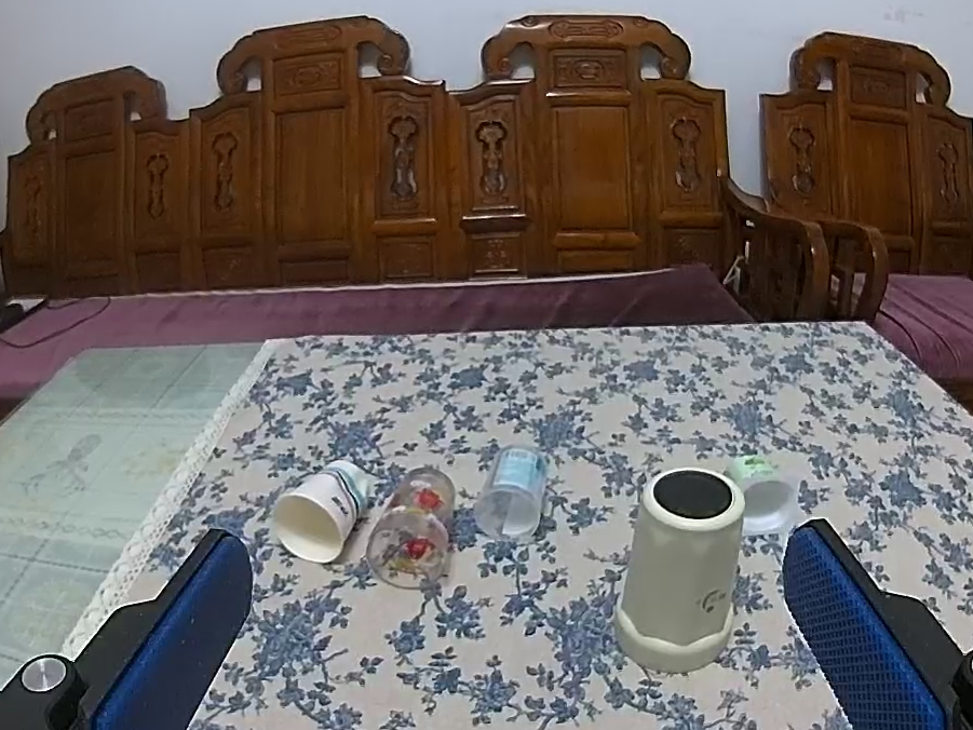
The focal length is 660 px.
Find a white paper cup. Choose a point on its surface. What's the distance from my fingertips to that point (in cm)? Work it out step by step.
Where the fingertips would meet: pixel (519, 517), depth ≈ 13.1 cm
White paper cup: pixel (321, 512), depth ≈ 54.1 cm
Ahead = object depth − fingertip depth = 54.1 − 13.1 = 41.0 cm
Right of the fingertips ≈ -17.1 cm
Down from the fingertips ≈ 11.0 cm
Distance = √(ahead² + right² + down²) = √(41.0² + (-17.1)² + 11.0²) = 45.8 cm
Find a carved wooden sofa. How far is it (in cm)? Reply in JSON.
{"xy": [360, 214], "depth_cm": 164.0}
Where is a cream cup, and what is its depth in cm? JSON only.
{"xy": [684, 570], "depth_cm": 40.3}
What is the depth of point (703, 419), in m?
0.770
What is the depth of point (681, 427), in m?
0.759
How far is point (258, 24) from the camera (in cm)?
154.2
